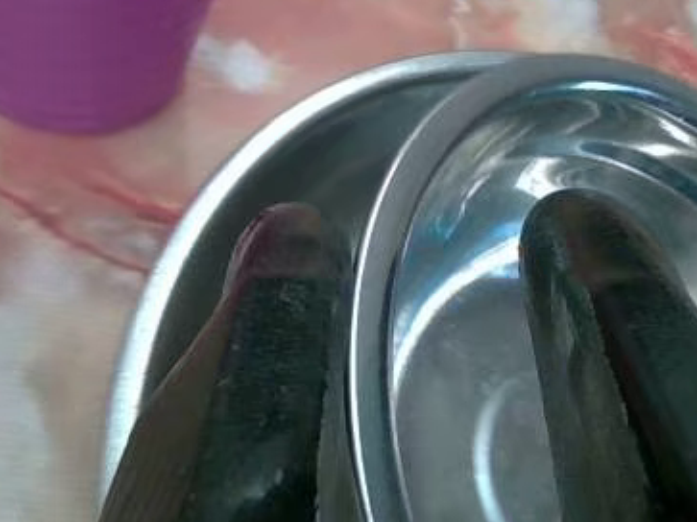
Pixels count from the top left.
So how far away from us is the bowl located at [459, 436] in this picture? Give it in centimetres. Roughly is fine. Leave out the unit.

15

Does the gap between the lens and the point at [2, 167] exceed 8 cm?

Yep.

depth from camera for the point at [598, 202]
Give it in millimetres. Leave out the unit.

98

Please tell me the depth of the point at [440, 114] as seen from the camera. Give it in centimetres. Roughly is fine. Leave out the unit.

13

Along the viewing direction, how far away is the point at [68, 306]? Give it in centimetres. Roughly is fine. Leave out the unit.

17

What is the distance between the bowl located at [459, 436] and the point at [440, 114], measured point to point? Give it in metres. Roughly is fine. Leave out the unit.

0.06

